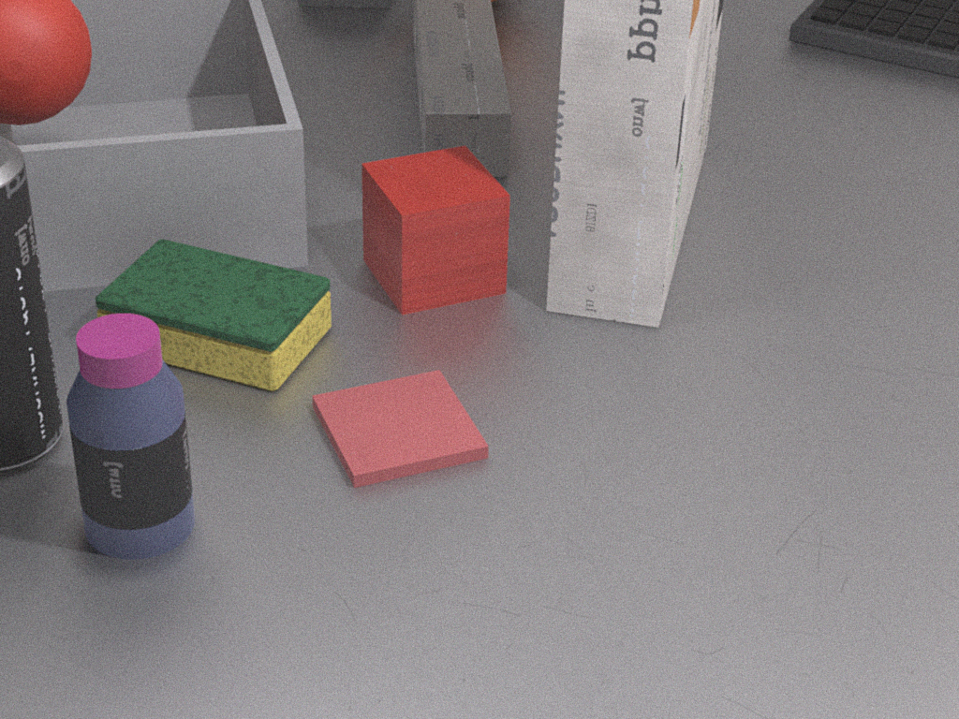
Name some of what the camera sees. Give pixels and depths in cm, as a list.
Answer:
- bottle (129, 440): 60.4 cm
- cube (435, 228): 76.4 cm

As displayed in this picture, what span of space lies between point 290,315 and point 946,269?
335mm

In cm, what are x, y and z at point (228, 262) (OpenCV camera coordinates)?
(-11.6, -4.5, 76.5)

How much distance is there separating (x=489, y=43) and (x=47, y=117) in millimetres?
263

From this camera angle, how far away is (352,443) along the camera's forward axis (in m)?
0.690

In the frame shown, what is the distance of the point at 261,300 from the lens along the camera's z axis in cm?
74.0

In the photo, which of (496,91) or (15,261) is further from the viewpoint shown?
(496,91)

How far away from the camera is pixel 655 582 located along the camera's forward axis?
633 millimetres

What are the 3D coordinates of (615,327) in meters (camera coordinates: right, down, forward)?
(0.064, -0.015, 0.779)

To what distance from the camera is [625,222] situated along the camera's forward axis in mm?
752

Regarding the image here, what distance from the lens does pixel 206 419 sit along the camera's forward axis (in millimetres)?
711

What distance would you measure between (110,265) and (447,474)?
21.6 centimetres

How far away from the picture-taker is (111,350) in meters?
0.595

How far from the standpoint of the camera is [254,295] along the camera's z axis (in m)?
0.743

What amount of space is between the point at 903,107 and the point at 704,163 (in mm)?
149

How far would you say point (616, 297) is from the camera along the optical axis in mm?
775

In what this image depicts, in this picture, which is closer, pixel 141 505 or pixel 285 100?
pixel 141 505

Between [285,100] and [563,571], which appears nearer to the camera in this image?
[563,571]
